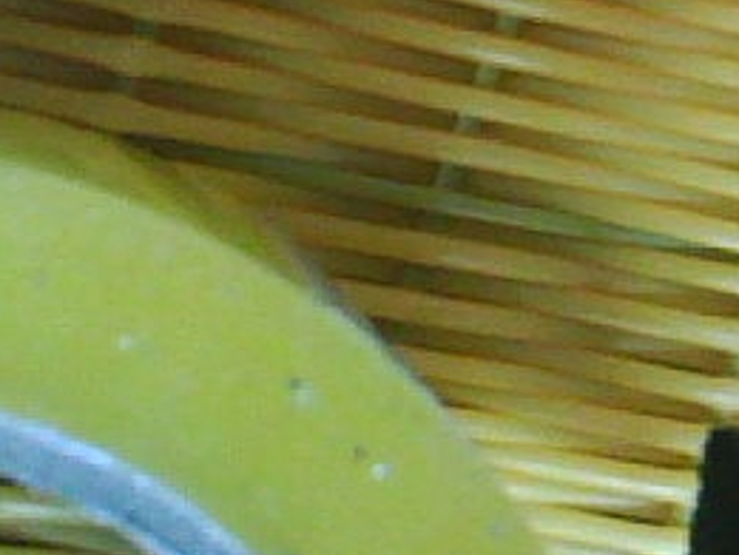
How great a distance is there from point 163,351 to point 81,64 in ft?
0.176

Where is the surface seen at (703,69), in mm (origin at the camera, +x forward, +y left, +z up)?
(143, -34, 21)

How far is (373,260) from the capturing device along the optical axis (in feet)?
0.458

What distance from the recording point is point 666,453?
0.488ft

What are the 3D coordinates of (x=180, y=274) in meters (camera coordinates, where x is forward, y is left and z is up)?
(0.085, 0.012, 0.000)

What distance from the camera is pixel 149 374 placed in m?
0.085

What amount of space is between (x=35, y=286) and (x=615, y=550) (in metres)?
0.084

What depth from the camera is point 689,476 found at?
149 millimetres

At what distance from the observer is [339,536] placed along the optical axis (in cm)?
8.9

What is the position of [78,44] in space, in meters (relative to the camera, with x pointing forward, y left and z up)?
(0.129, 0.027, 0.022)

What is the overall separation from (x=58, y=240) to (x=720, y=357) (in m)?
0.086

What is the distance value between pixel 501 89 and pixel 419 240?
1.7cm

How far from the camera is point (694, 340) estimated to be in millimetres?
147

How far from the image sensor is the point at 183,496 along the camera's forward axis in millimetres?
87

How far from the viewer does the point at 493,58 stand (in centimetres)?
13.8

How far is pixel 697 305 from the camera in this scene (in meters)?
0.147

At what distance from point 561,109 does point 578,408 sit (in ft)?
0.100
